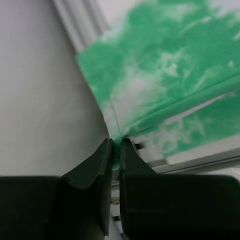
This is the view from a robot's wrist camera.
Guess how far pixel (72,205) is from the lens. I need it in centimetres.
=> 5.0 centimetres.
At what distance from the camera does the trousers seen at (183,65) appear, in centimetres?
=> Maybe 17.2 centimetres.
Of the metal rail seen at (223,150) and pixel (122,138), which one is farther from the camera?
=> The metal rail seen at (223,150) is more distant.
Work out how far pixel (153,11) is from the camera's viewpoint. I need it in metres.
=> Depth: 0.175 metres.
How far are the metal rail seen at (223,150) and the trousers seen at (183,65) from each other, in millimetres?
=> Somewhere around 102 millimetres.
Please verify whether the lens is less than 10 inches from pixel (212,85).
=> Yes
